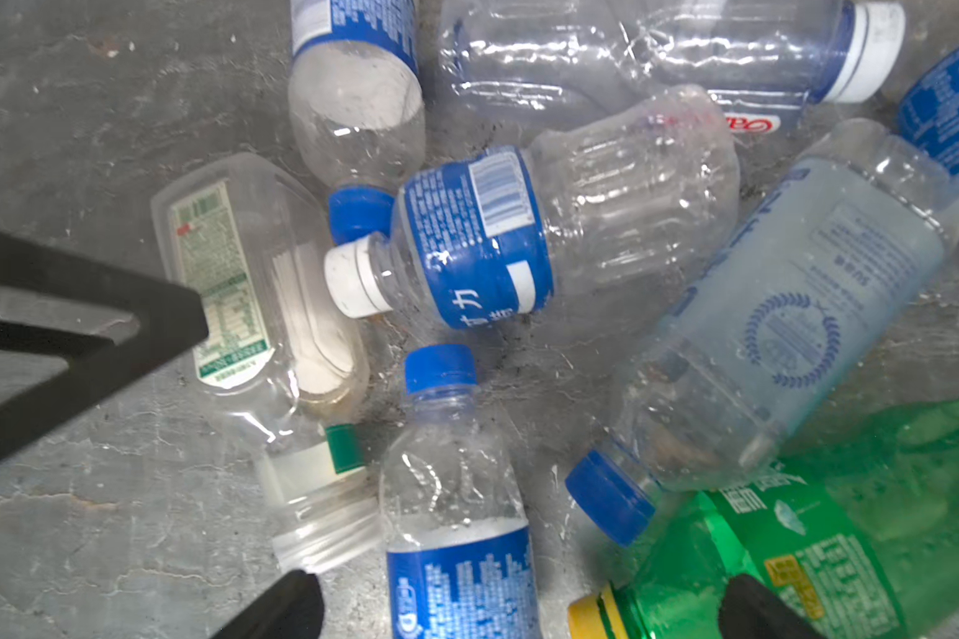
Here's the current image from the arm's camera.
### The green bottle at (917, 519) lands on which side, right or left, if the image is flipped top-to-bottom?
right

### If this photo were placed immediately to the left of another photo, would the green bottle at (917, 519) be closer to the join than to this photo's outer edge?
yes

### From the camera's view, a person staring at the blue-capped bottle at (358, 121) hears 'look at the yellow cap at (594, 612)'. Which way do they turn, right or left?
right

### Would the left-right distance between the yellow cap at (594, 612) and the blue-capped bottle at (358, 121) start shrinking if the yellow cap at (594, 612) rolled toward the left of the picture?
yes

